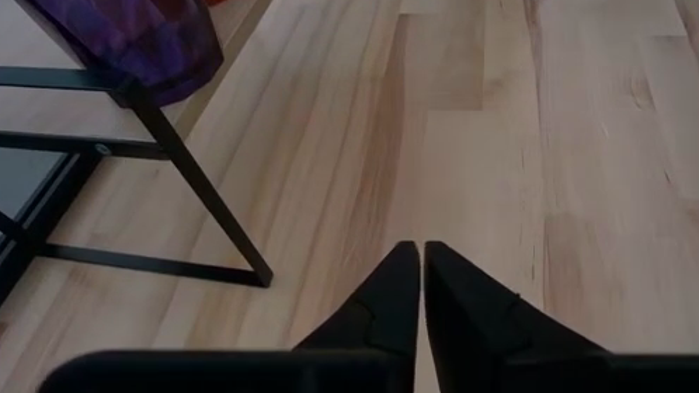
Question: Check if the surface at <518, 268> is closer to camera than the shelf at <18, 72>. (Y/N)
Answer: N.

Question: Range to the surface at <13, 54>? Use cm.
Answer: 27.5 centimeters.

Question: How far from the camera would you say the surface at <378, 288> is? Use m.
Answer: It's roughly 0.079 meters from the lens.

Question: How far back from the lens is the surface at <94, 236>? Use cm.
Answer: 38.1 centimeters from the camera.

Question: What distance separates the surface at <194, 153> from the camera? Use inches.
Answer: Around 16.5 inches.

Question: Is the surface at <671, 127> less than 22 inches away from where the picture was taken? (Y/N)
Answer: Y.

